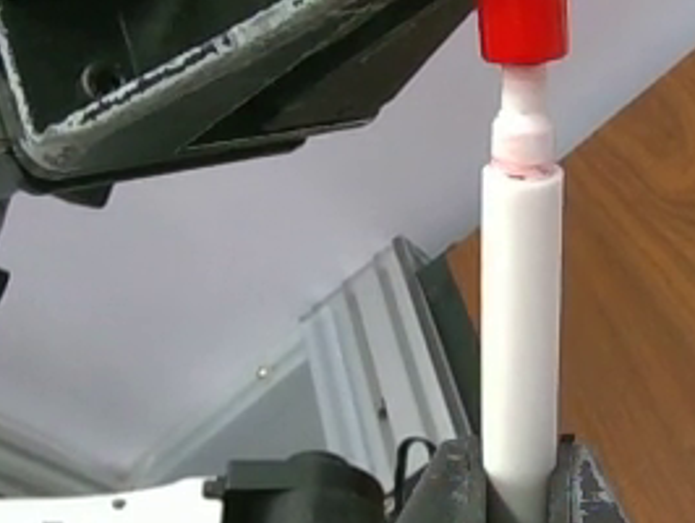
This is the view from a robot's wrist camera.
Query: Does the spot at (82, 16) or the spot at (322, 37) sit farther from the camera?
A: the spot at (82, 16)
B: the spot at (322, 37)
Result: A
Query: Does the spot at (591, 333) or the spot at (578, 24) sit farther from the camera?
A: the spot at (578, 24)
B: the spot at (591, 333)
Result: A
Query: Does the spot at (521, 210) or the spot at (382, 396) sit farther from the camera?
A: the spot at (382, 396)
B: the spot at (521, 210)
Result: A
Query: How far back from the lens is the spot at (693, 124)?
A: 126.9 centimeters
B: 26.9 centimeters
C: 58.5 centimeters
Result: C
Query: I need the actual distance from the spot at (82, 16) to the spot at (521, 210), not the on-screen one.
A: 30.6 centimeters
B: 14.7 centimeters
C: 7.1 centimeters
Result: C
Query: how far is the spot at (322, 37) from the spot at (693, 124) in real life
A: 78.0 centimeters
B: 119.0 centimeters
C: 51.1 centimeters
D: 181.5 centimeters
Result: C
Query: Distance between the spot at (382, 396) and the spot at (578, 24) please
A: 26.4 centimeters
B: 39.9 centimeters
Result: A
